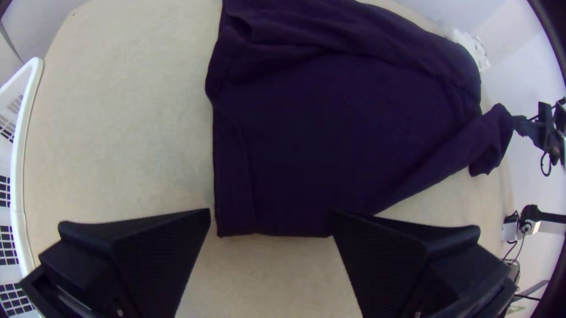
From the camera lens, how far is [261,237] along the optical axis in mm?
137

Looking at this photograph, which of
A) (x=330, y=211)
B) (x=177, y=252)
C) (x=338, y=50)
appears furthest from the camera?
(x=338, y=50)

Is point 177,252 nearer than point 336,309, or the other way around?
point 177,252

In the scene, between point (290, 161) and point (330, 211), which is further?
point (290, 161)

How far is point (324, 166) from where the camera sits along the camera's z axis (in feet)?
0.515

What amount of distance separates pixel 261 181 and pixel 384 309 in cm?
11.3

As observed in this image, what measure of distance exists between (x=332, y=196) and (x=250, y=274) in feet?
0.279

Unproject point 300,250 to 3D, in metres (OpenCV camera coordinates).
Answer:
(0.024, 0.065, 0.140)

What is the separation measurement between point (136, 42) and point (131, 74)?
0.153ft

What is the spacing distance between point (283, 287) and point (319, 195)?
0.075 m

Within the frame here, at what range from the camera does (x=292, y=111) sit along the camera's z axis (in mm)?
160

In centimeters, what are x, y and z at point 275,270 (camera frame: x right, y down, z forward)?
(0.5, 7.8, 13.3)

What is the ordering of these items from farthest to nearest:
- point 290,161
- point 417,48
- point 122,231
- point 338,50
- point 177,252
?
point 417,48, point 338,50, point 290,161, point 177,252, point 122,231

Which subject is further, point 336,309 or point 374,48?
point 374,48

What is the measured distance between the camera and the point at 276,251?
0.448 feet

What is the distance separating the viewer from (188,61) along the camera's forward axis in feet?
0.516

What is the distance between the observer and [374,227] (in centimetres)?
6.5

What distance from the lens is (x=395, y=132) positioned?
180mm

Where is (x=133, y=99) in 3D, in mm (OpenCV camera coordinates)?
(-115, -54, 139)

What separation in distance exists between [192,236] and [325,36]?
0.654 feet

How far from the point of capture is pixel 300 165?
153 mm

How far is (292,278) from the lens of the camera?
0.438 feet

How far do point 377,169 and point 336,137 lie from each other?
51 millimetres
